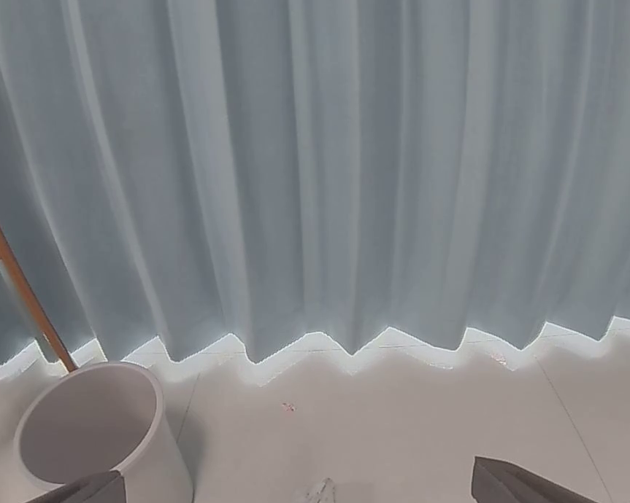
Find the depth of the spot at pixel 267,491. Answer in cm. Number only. 56.8
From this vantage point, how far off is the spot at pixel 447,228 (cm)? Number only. 70.5
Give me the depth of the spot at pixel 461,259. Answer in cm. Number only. 71.1
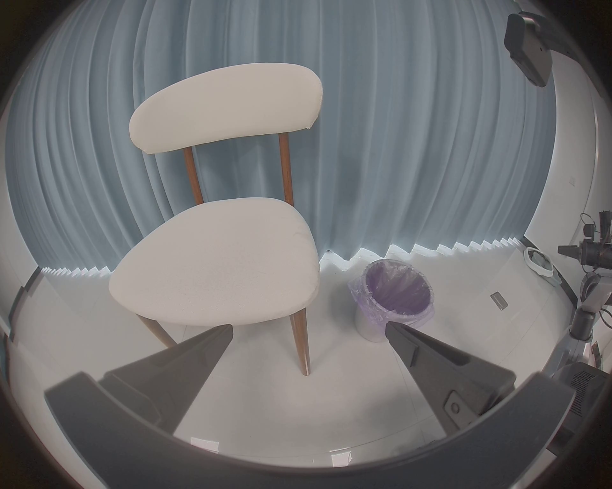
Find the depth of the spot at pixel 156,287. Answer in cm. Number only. 20.9
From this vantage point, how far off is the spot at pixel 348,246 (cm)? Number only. 81.4
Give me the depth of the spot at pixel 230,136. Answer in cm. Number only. 35.7
